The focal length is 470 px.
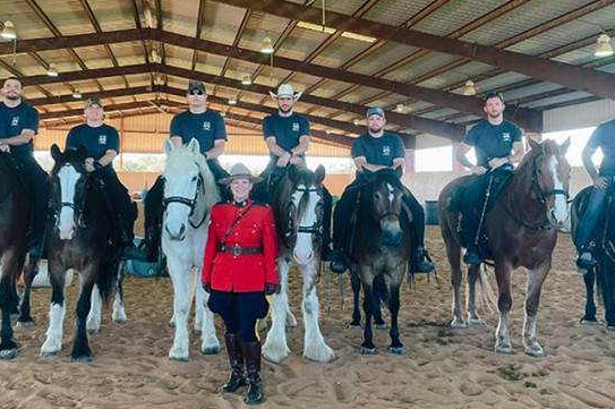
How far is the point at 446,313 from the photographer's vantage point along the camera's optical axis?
611 cm

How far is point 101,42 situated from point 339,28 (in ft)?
29.5

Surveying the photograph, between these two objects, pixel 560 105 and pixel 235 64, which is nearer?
pixel 560 105

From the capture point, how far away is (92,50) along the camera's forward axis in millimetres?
19584

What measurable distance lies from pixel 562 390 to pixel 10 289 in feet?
16.0

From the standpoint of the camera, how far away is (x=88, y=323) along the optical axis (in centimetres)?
525

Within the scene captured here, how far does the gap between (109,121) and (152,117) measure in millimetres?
3097

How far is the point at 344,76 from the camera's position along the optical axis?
59.5 ft

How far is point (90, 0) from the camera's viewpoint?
13.9 meters

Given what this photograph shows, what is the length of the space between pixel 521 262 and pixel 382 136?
187 centimetres

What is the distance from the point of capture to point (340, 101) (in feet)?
79.8

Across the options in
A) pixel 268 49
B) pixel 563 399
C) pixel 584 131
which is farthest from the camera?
pixel 584 131

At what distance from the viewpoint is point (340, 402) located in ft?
11.4

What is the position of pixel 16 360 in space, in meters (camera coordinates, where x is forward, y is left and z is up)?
(4.29, 2.55, -1.37)

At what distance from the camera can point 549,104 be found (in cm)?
1849

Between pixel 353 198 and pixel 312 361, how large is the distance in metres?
1.61

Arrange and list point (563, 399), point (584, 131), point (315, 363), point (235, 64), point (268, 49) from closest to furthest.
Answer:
point (563, 399) < point (315, 363) < point (268, 49) < point (584, 131) < point (235, 64)

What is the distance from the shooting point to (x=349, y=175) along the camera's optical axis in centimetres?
3496

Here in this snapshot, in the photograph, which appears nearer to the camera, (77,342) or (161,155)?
(77,342)

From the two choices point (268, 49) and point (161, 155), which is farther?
point (161, 155)

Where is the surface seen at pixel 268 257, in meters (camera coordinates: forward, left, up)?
(3.46, 0.28, -0.38)

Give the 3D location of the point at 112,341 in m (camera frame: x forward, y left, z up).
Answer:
(4.94, 1.98, -1.39)

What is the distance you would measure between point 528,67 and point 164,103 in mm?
26463
